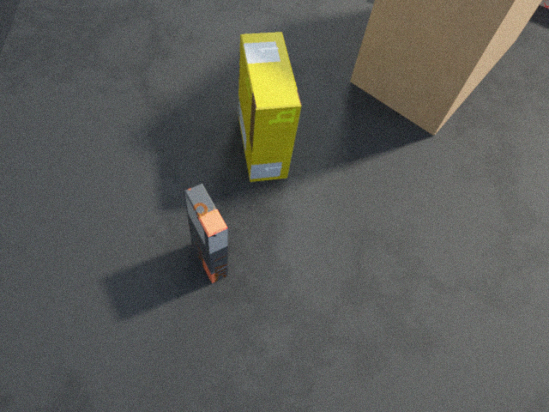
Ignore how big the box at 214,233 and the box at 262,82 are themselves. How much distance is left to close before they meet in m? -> Around 0.046 metres.
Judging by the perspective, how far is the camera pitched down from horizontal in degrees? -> Around 60 deg.
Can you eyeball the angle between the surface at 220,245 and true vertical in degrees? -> Around 0 deg.
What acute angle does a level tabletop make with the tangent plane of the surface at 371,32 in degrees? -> Around 90 deg.
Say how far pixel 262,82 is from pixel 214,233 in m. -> Around 0.086 metres.
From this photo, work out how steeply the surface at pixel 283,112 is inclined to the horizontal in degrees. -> Around 90 deg.
